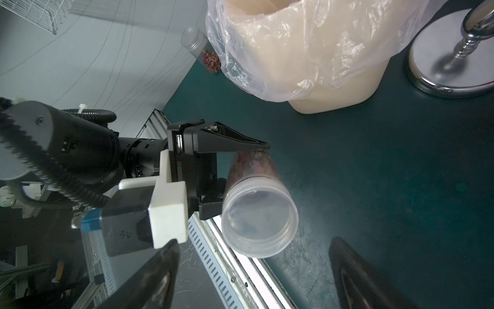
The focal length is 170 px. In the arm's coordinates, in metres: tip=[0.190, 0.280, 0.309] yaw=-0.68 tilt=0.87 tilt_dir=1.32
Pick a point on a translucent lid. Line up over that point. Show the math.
Translucent lid: at (258, 239)
Going straight down, the gripper lands at: (278, 238)
Error right in the image ≈ -0.014 m
Error up in the image ≈ -0.001 m
Image right, in the arm's axes = (cos(yaw), sin(yaw)) = (cos(-0.68), sin(-0.68)) = (0.778, -0.629)
Image up, in the arm's axes = (-sin(yaw), cos(yaw)) = (0.629, 0.778)
Move = error right × image right + error up × image up = -0.014 × (0.778, -0.629) + (-0.001) × (0.629, 0.778) = (-0.012, 0.008) m
New position = tip + move = (0.190, 0.280) + (-0.012, 0.008) = (0.178, 0.288) m
Distance to move = √((-0.012)² + 0.008²) = 0.014 m
Lined up before the move (within 0.02 m)? 0.014 < 0.02, so yes
